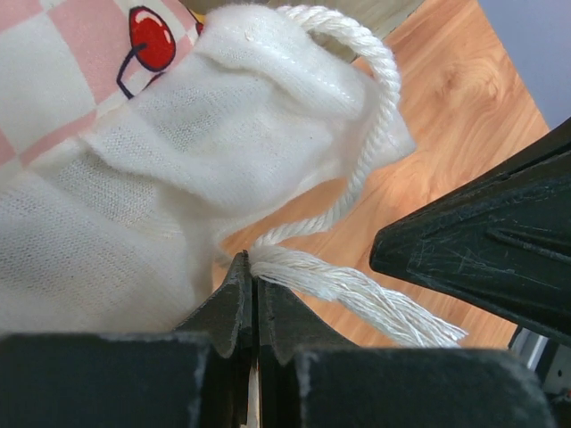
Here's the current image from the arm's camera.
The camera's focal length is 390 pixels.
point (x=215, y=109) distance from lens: 89 mm.
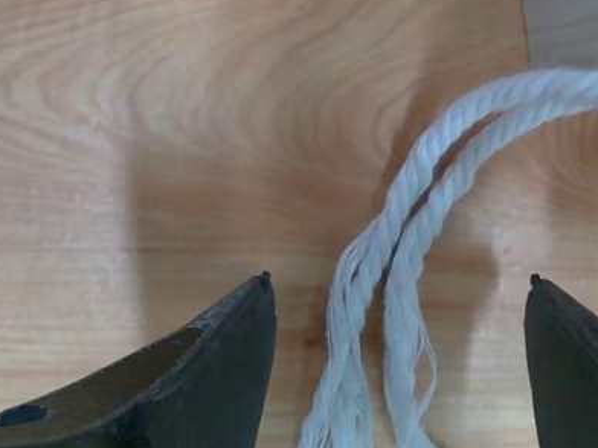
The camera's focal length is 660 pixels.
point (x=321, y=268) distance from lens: 156 mm.
